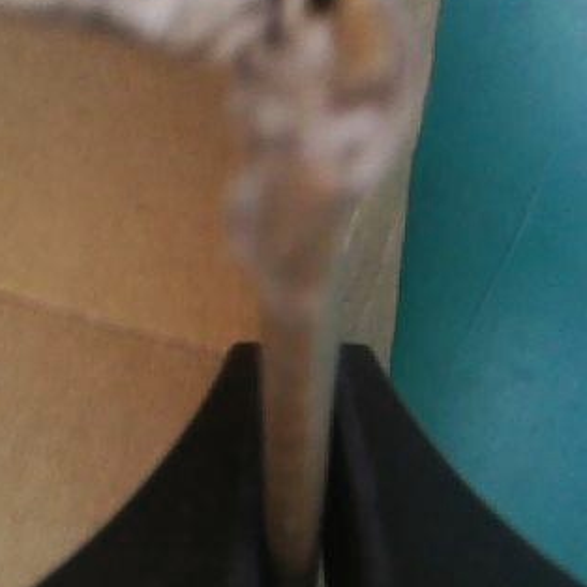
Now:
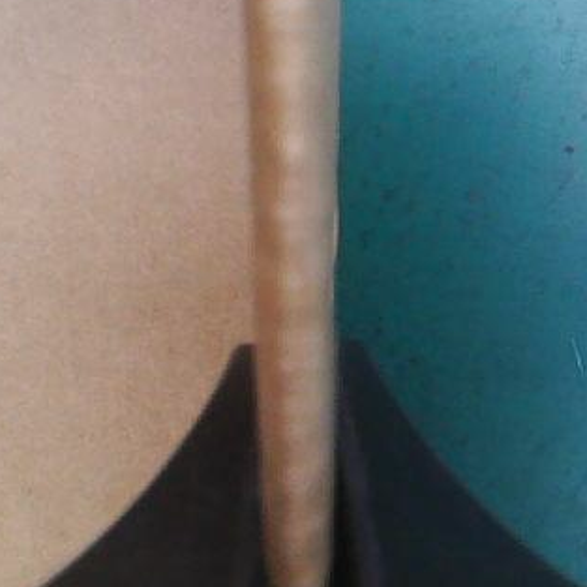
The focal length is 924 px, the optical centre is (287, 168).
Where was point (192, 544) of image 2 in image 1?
on the gripper
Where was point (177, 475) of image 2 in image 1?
on the gripper
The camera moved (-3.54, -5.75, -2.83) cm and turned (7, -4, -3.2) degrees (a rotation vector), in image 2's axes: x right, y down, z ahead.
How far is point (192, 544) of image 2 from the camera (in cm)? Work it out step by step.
Same point in image 1: it moves with the camera, so can't triangulate
Depth by eye ≈ 7.5 cm
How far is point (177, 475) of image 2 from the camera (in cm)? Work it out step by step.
Same point in image 1: it moves with the camera, so can't triangulate
Depth by eye ≈ 8.7 cm
